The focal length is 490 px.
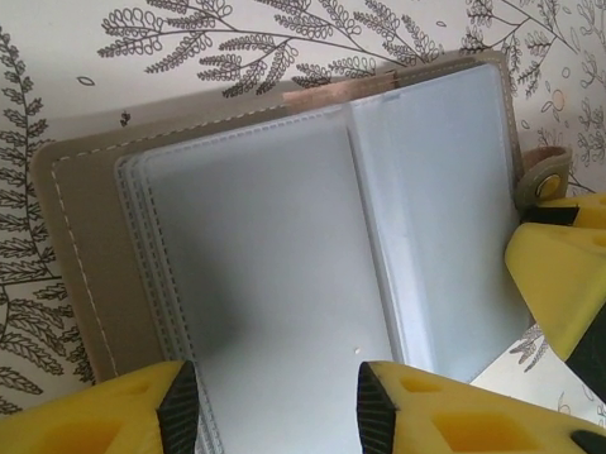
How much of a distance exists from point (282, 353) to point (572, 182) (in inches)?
6.32

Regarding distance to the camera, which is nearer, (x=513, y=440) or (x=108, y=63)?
(x=513, y=440)

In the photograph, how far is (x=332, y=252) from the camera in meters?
0.130

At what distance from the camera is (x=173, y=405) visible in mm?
76

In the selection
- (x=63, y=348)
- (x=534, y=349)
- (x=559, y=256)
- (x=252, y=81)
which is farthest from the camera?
(x=534, y=349)

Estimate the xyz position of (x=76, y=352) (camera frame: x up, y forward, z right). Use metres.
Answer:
(-0.025, 0.097, -0.046)

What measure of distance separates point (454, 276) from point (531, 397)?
7.8 cm

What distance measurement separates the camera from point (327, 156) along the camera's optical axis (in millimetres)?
128

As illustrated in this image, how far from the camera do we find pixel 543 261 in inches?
6.27

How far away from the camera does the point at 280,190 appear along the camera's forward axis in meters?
0.119

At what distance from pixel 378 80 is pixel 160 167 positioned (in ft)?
0.241

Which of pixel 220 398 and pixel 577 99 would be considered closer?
pixel 220 398

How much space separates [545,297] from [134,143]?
129mm

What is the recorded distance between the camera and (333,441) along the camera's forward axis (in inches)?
5.38

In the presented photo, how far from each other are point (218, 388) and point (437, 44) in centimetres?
12.4

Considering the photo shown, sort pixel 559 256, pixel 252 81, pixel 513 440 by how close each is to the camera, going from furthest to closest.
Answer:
pixel 559 256
pixel 252 81
pixel 513 440

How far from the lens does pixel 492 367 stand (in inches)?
7.30

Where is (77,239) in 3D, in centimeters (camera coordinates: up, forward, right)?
(-0.3, 9.5, -4.5)

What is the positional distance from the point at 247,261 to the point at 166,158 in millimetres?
30

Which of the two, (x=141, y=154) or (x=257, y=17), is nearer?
(x=141, y=154)

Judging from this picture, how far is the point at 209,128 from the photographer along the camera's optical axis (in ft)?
0.365

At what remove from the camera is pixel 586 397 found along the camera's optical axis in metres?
0.231

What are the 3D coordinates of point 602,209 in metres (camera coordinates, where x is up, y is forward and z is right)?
(0.006, 0.173, 0.102)
